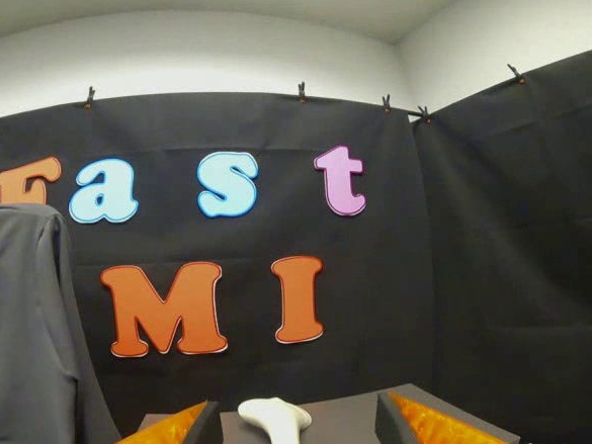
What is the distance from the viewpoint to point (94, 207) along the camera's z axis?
984 mm

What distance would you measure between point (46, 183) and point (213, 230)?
2.202 ft

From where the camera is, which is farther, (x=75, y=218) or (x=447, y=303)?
(x=447, y=303)

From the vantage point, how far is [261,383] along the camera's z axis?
102.2cm

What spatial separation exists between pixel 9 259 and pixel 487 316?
1371 millimetres

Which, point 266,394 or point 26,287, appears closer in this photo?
point 26,287

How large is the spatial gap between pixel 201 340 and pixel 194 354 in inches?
2.44

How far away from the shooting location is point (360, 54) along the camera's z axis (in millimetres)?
1887

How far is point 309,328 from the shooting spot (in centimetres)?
112.5

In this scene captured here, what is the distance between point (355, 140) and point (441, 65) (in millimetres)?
948

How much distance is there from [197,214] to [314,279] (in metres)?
0.488

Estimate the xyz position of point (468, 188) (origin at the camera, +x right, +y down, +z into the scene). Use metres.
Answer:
(0.697, -0.179, 1.224)

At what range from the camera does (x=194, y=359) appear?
971 mm

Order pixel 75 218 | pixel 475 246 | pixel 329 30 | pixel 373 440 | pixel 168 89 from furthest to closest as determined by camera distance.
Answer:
pixel 329 30
pixel 168 89
pixel 475 246
pixel 75 218
pixel 373 440

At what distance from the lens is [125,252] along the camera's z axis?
0.984m

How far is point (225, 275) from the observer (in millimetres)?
1075

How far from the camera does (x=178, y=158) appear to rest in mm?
1122

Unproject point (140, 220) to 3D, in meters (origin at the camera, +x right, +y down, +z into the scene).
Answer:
(-0.518, -0.019, 1.025)

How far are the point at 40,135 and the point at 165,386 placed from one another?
1191 millimetres

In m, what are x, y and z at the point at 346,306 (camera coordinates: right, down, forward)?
(0.191, 0.360, 1.188)

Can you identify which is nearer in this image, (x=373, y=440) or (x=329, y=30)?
(x=373, y=440)

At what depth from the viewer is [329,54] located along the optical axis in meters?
1.791

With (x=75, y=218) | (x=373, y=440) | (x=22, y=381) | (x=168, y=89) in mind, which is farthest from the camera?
(x=168, y=89)
